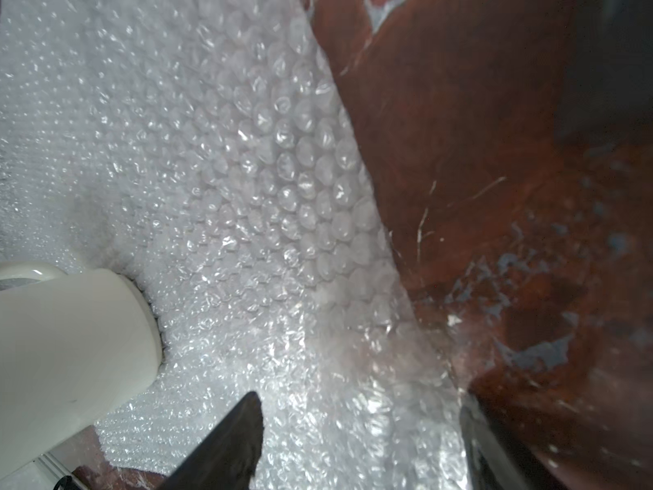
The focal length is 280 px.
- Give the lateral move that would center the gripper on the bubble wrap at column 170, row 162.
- Left 95 millimetres
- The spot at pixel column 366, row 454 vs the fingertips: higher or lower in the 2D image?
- Lower
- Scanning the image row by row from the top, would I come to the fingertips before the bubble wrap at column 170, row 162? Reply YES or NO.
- NO
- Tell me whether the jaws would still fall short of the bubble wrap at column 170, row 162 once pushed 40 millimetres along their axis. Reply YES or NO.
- YES
